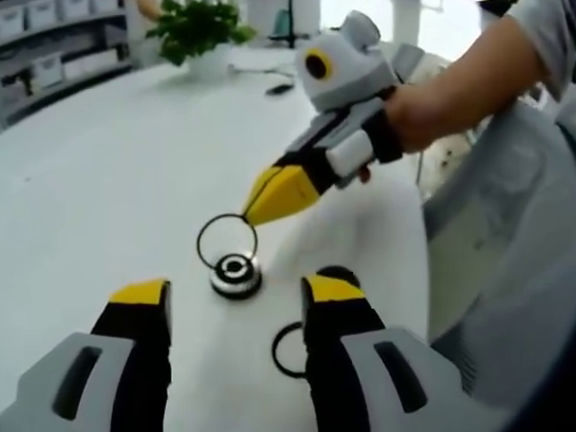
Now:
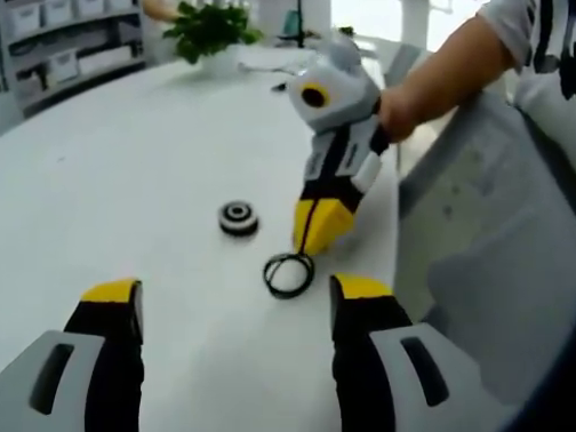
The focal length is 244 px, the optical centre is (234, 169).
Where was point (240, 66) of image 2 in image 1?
[230, 68]
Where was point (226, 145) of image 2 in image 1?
[217, 163]
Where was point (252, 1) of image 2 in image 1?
[240, 2]
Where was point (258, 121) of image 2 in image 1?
[254, 131]
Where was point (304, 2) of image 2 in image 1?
[294, 2]
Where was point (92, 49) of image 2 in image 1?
[77, 53]
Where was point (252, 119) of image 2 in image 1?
[246, 128]
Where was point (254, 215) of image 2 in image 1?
[257, 269]
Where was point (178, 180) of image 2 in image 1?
[158, 212]
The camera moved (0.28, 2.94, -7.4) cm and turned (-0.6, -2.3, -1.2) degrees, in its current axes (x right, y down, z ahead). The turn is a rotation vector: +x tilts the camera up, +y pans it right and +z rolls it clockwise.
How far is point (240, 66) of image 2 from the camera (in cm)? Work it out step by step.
Match in image 1: (230, 68)
Lens distortion: too large to triangulate
Estimated depth ≈ 100.1 cm
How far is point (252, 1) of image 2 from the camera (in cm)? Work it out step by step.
Match in image 1: (240, 2)
Lens distortion: too large to triangulate
Estimated depth ≈ 373.9 cm
